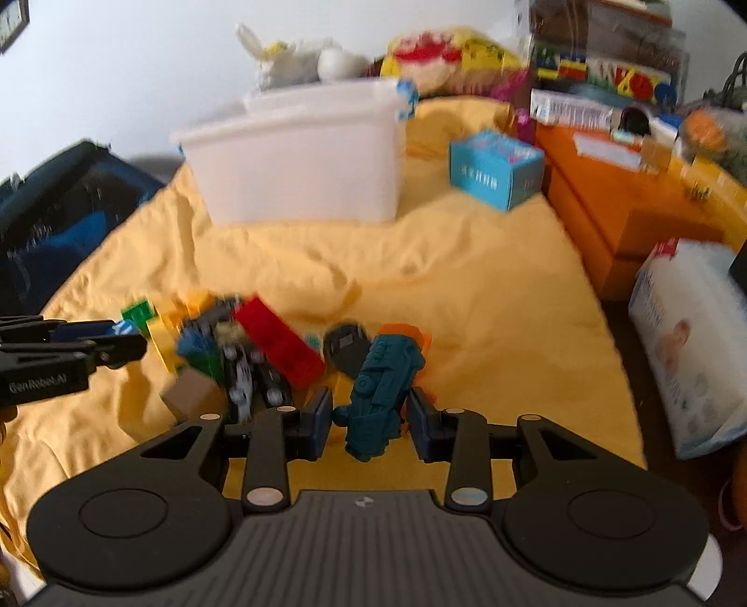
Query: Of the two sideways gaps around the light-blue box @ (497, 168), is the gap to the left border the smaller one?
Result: no
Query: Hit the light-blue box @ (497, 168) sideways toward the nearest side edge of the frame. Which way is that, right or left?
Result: right
